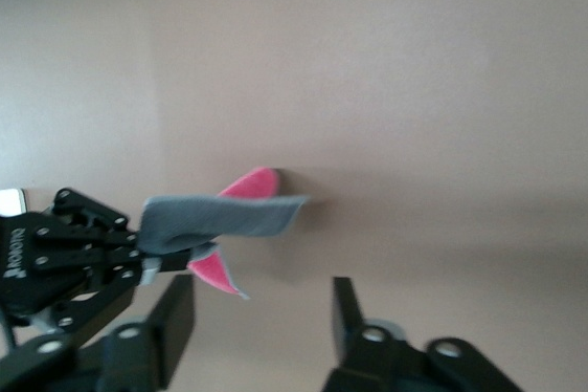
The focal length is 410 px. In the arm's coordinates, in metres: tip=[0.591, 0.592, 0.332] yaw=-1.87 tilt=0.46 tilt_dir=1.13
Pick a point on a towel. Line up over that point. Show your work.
Towel: pixel (227, 221)
Going straight down, the gripper lands at: (408, 185)
Error right in the image ≈ -0.092 m
Error up in the image ≈ 0.000 m
Image right, in the arm's axes = (cos(yaw), sin(yaw)) = (cos(-1.87), sin(-1.87)) = (-0.295, -0.956)
Image up, in the arm's axes = (-sin(yaw), cos(yaw)) = (0.956, -0.295)
Move = error right × image right + error up × image up = -0.092 × (-0.295, -0.956) + 0.000 × (0.956, -0.295) = (0.027, 0.088) m
Goal = tip + move = (0.591, 0.592) + (0.027, 0.088) = (0.618, 0.680) m
Distance to move = √(0.027² + 0.088²) = 0.092 m
Lined up to begin with (within 0.02 m)? 0.092 ≥ 0.02, so no
